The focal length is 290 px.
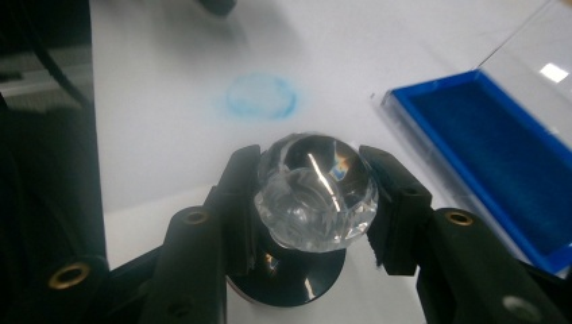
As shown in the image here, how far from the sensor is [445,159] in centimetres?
17.4

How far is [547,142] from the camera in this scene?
7.40 inches

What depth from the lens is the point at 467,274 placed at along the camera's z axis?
0.176 feet

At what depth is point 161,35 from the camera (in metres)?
0.235

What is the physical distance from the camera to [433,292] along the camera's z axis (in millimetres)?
67

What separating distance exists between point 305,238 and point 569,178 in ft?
0.624

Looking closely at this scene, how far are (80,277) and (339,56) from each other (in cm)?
23.2

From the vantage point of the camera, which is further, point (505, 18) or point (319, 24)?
point (505, 18)

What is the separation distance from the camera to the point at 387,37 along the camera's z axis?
0.266m

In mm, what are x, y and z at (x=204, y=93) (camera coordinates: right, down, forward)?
(-56, -47, 204)

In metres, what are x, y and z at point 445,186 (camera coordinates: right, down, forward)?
(0.097, 0.015, 0.177)

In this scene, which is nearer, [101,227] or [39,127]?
[101,227]

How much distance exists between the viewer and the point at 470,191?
164 millimetres

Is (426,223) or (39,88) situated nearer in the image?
(426,223)

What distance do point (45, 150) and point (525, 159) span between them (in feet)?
1.063

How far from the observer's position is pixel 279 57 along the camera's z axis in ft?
0.766

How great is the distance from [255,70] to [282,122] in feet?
0.177
